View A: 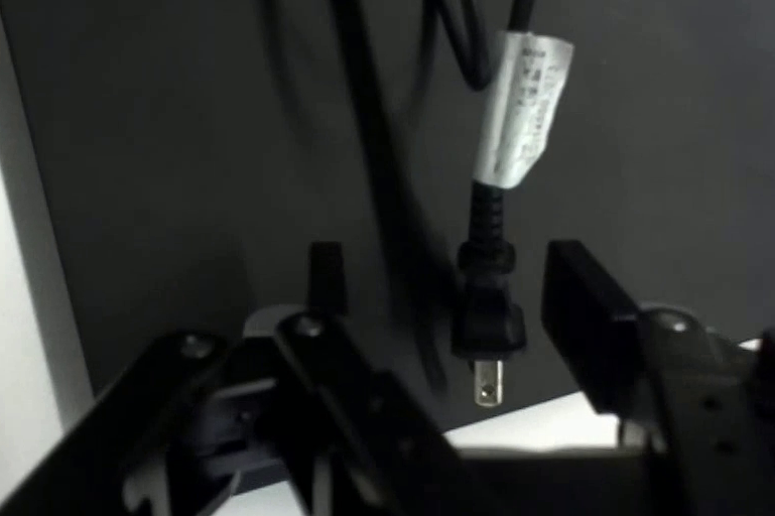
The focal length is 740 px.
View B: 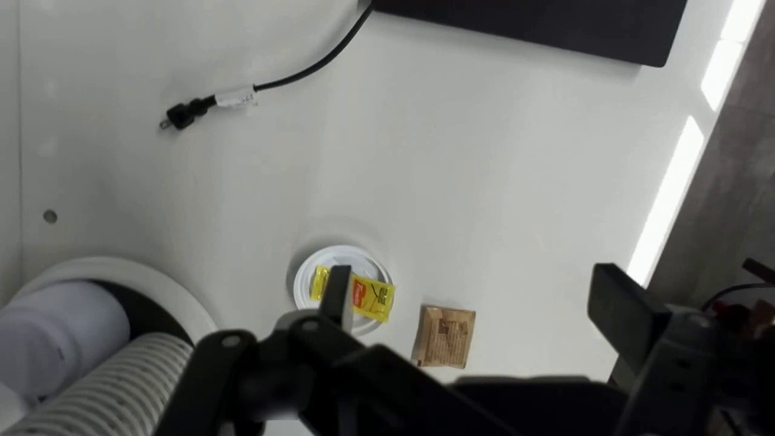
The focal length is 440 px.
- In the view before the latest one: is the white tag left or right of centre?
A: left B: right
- B
